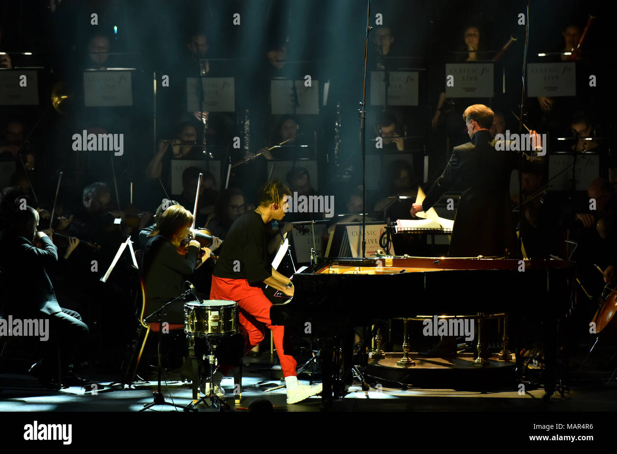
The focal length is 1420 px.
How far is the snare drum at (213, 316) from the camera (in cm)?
943.7
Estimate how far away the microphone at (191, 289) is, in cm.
971.9
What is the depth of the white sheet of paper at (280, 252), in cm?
1068.7
